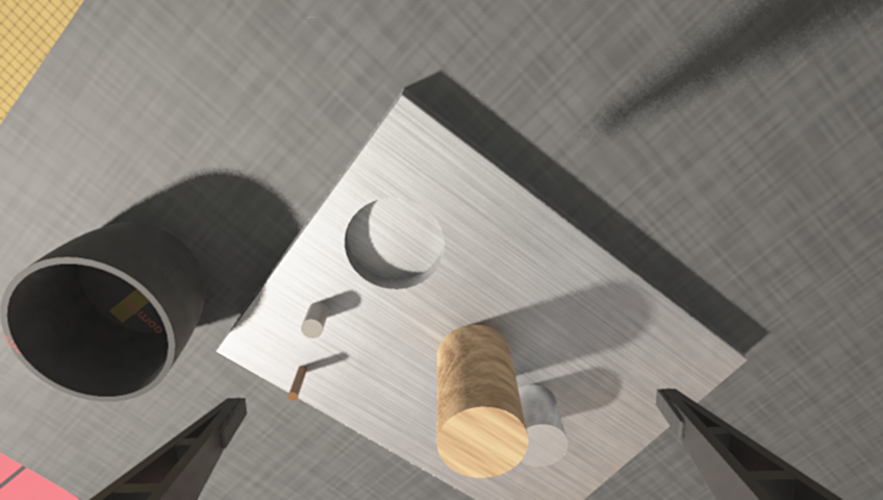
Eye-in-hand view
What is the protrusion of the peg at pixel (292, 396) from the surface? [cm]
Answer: 1.9
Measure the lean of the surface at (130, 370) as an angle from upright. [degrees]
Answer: 2
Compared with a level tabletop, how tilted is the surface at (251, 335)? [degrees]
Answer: 0
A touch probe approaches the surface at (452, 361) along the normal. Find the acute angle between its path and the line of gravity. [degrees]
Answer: 90
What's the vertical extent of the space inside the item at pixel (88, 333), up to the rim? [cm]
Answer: 4.2
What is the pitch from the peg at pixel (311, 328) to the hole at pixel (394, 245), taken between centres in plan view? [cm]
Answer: 4.5
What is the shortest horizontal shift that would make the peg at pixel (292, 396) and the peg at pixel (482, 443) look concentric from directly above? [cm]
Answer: 7.7
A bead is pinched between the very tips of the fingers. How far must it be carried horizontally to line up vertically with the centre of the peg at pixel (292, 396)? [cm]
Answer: 8.6
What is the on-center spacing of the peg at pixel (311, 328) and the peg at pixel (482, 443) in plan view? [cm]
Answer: 7.1
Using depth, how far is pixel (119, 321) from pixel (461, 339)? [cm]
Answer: 15.6
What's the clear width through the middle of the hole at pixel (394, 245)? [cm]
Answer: 4.1
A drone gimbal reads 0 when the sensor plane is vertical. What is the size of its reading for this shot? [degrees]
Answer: 66
